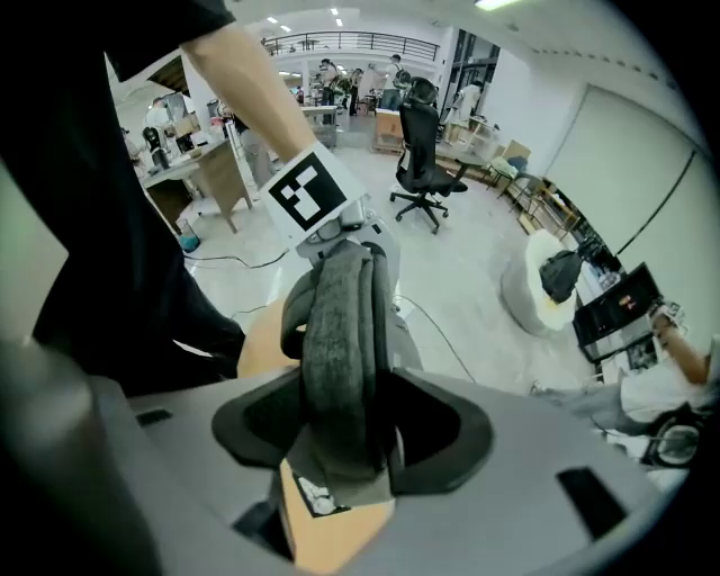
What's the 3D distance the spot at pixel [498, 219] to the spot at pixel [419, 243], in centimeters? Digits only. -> 150.0
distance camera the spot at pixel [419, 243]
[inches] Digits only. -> 55.0
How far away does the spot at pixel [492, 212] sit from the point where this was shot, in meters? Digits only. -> 1.857
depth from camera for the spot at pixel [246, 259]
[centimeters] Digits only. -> 123.1
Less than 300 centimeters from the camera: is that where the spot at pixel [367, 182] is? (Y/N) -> Y
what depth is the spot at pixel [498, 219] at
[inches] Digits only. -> 69.9
